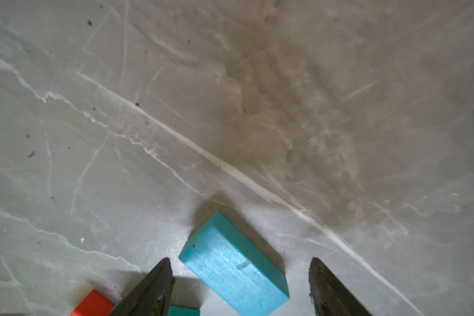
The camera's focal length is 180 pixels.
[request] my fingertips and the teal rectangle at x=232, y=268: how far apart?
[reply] 7 mm
